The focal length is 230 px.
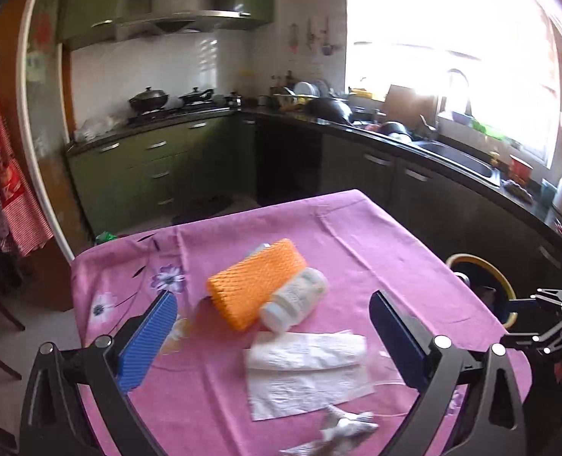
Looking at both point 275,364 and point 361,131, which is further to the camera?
point 361,131

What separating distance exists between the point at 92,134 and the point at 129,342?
5.886ft

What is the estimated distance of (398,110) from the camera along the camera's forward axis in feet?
3.591

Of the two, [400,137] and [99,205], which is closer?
[400,137]

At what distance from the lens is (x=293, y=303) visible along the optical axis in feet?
0.795

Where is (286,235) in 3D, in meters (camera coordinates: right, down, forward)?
(0.010, 0.014, 0.409)

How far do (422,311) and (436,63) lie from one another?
1.391 metres

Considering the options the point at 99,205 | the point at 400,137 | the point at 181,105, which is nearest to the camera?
the point at 400,137

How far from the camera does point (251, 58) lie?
6.043ft

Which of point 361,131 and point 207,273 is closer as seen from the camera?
point 207,273

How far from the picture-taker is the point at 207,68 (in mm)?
1669

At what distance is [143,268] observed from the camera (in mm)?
324

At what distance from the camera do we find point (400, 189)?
2.640ft

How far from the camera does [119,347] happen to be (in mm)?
59

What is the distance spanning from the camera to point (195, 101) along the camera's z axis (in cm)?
155.7

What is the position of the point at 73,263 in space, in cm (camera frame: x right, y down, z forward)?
(-36.7, 6.4, 28.9)

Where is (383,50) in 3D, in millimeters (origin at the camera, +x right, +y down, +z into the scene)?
(676, -1144, 1069)

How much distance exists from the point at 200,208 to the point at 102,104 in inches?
49.56

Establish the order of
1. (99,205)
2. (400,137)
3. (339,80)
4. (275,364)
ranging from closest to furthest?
1. (275,364)
2. (400,137)
3. (99,205)
4. (339,80)

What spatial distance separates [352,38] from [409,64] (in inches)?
18.08

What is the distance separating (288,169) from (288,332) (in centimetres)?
116.9

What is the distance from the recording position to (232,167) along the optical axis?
1.790m

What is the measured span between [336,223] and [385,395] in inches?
12.46
